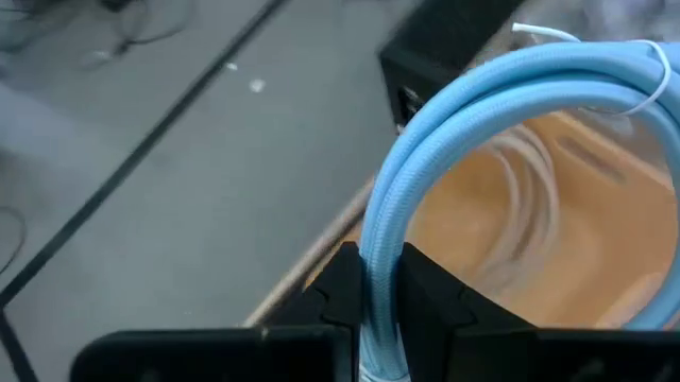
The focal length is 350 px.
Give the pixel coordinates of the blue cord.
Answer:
(419,166)

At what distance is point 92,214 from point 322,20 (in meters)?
1.253

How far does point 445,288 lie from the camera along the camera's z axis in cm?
7.4

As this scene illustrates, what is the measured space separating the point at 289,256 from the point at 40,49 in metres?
1.836

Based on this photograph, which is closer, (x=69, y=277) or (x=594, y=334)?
(x=594, y=334)

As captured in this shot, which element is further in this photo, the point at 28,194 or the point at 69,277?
the point at 28,194

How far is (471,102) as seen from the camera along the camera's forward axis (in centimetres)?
8.7

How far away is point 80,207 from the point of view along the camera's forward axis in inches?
57.60

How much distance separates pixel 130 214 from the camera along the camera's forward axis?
4.535 feet

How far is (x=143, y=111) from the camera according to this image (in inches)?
59.89

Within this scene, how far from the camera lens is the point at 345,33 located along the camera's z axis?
1.356m

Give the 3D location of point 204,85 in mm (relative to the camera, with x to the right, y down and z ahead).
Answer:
(-590, -465, 1462)

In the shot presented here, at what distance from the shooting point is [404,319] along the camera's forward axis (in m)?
0.090

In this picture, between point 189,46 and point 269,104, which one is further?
point 189,46

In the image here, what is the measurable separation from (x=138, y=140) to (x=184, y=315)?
789mm

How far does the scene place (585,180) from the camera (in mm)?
219

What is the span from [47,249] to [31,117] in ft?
2.401

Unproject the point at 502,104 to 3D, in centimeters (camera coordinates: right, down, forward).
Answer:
(3.9, -2.2, 8.3)
